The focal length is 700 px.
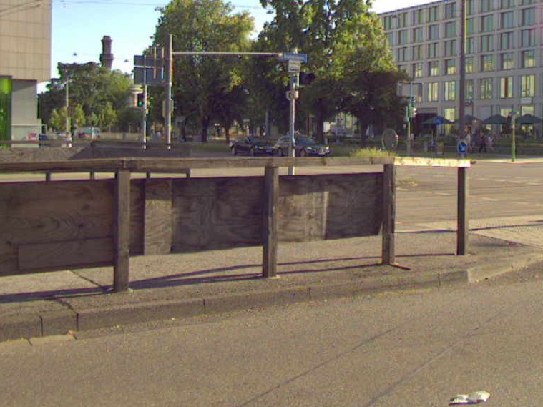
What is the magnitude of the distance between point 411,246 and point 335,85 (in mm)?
55105

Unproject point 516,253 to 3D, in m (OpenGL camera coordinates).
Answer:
(2.76, -0.53, -8.04)

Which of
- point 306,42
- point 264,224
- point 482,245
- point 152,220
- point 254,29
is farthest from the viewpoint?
point 254,29

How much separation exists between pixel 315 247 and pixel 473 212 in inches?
197

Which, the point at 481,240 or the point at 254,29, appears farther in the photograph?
the point at 254,29

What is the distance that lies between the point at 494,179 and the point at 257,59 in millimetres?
50540

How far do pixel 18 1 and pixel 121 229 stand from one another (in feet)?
117

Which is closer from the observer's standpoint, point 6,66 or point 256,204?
point 256,204

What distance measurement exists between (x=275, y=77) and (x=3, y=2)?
34920 millimetres

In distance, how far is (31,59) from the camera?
3800 centimetres

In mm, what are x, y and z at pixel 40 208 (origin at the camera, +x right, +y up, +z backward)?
(-1804, -32, -5513)

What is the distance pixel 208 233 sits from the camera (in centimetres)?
630

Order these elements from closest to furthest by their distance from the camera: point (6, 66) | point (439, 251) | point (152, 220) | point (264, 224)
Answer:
point (152, 220) < point (264, 224) < point (439, 251) < point (6, 66)

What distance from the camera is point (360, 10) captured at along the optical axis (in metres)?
66.9

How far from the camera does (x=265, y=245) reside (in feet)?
26.4

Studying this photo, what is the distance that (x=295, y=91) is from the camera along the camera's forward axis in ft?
231

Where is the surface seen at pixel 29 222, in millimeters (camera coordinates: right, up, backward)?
(-1872, -137, -5471)

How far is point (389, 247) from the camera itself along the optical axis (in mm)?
8241

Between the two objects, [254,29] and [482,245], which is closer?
[482,245]

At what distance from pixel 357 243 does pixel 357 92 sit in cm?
5101

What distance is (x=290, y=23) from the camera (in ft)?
210

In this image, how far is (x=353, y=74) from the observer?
5871 centimetres

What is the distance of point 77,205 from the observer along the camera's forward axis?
5635 millimetres
